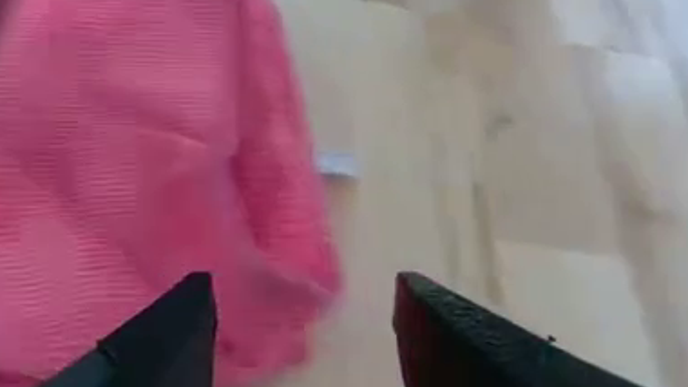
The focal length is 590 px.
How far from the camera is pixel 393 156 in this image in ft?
0.684

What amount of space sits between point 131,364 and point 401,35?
207 mm

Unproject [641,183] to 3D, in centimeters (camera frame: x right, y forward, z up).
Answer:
(10.5, 22.8, 0.3)

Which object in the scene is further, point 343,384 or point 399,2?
point 399,2

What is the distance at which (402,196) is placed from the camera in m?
0.199

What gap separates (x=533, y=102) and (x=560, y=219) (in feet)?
0.181

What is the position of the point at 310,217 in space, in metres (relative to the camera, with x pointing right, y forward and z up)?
(-0.010, 0.169, -0.007)

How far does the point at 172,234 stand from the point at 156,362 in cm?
8.8

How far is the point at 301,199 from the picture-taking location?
17.1 cm

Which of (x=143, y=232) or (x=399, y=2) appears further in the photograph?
(x=399, y=2)

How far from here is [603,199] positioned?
0.219 m

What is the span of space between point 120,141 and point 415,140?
0.104 metres

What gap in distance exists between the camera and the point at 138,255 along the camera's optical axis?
0.147 m

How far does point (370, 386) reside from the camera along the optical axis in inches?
6.28

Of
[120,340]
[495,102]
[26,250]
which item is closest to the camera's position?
[120,340]

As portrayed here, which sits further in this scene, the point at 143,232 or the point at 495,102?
the point at 495,102

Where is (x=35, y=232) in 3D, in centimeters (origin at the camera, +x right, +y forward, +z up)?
(-8.1, 14.3, -1.0)

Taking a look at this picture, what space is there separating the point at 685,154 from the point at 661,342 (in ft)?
0.283

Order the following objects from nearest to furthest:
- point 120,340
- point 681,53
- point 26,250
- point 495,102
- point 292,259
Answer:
point 120,340, point 26,250, point 292,259, point 495,102, point 681,53

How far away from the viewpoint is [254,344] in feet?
0.481

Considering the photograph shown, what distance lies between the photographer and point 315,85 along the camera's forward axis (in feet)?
0.723

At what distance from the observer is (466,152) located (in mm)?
217

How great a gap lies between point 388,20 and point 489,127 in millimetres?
65
